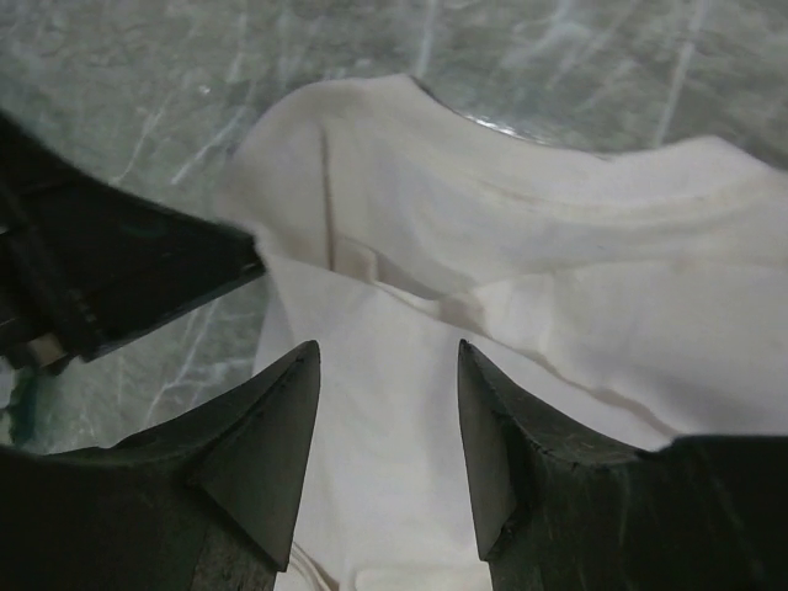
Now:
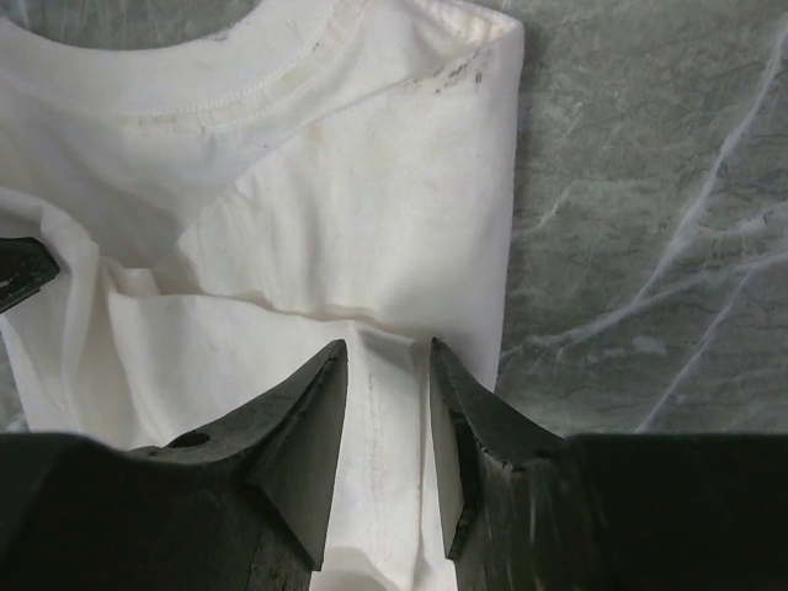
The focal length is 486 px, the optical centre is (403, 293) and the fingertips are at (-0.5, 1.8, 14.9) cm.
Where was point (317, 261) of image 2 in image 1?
[618, 355]
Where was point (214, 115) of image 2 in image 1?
[569, 209]
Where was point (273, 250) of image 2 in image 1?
[577, 331]
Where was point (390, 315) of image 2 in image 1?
[669, 416]
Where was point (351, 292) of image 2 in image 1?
[638, 386]
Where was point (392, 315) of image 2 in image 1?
[671, 416]
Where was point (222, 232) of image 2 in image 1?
[535, 299]
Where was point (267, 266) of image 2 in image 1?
[563, 340]
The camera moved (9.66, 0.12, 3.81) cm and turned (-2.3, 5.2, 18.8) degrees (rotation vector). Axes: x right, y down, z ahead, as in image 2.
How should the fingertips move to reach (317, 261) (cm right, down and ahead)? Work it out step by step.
In image 1: (618, 355)
Lens distortion: small
Corrected for the turn = (618, 355) rotated by (2.3, -5.2, -18.8) degrees = (573, 271)
Parallax in x = 573 - 317 = 256 px
Pixels from centre = 573 - 403 = 170 px
Depth = (focal length * move right - pixels from centre * move ahead) / parallax = (486 * 9.66 - 170 * 3.81) / 256 = (4694.76 - 647.7) / 256 = 4047.06 / 256 = 15.8 cm
Right of the camera = (x - centre x) * depth / focal length = (317 - 403) * 15.8 / 486 = -2.8 cm
Down from the camera = (y - centre y) * depth / focal length = (261 - 293) * 15.8 / 486 = -1.0 cm
Offset = (right, down, depth) - fingertips = (-2.8, -1.0, 15.8) - (-0.5, 1.8, 14.9) = (-2.3, -2.8, 0.9) cm
Between the fingers? no
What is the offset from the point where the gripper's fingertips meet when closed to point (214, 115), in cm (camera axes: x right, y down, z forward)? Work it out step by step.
In image 1: (569, 209)
Lens distortion: small
Corrected for the turn = (569, 209) rotated by (2.3, -5.2, -18.8) degrees = (485, 150)
Parallax in x = 485 - 214 = 271 px
Pixels from centre = 485 - 403 = 82 px
Depth = (focal length * move right - pixels from centre * move ahead) / parallax = (486 * 9.66 - 82 * 3.81) / 271 = (4694.76 - 312.42) / 271 = 4382.34 / 271 = 16.2 cm
Right of the camera = (x - centre x) * depth / focal length = (214 - 403) * 16.2 / 486 = -6.3 cm
Down from the camera = (y - centre y) * depth / focal length = (115 - 293) * 16.2 / 486 = -5.9 cm
Offset = (right, down, depth) - fingertips = (-6.3, -5.9, 16.2) - (-0.5, 1.8, 14.9) = (-5.8, -7.7, 1.3) cm
Between the fingers? no
